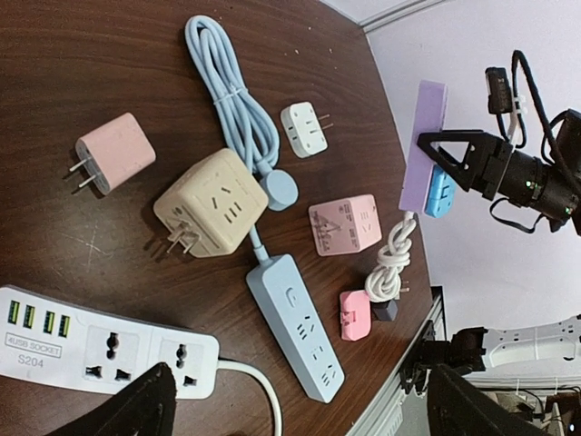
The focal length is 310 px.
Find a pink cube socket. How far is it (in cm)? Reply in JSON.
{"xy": [346, 226], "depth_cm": 33.1}
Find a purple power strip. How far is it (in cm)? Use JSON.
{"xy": [432, 95], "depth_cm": 29.9}
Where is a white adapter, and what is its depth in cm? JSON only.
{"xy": [211, 208], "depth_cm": 19.1}
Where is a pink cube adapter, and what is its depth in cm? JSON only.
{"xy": [115, 150], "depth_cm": 17.2}
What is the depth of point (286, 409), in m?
0.287
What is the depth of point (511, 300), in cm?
63.3
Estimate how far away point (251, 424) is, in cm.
25.2
